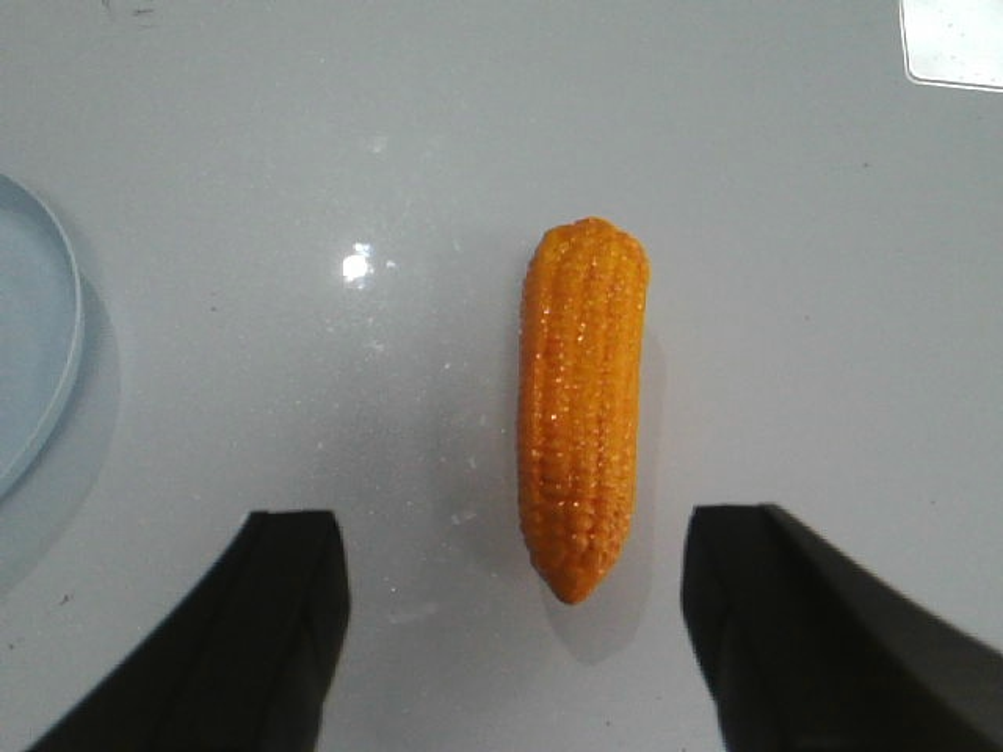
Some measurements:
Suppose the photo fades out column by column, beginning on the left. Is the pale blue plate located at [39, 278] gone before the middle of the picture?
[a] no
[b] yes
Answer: [b] yes
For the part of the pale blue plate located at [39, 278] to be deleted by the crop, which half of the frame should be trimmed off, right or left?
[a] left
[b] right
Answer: [a] left
